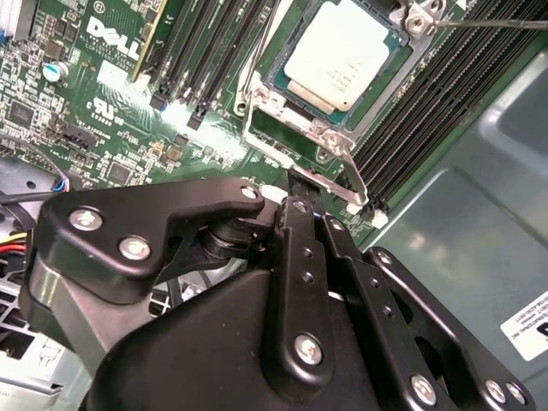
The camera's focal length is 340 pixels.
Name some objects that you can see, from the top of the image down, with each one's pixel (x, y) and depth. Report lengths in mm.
1. black microchip: [151, 15]; 163 mm
2. metal lever rod: [517, 24]; 123 mm
3. black RAM slot: [244, 26]; 165 mm
4. black microchip: [61, 26]; 162 mm
5. black microchip: [71, 30]; 164 mm
6. black microchip: [53, 50]; 166 mm
7. black RAM slot: [163, 56]; 168 mm
8. blue white capacitor: [55, 72]; 167 mm
9. black RAM slot: [198, 77]; 176 mm
10. green computer motherboard: [116, 92]; 181 mm
11. black RAM slot: [438, 93]; 185 mm
12. metal CPU socket bracket: [271, 103]; 182 mm
13. black microchip: [20, 114]; 184 mm
14. black microchip: [181, 140]; 196 mm
15. black microchip: [119, 175]; 206 mm

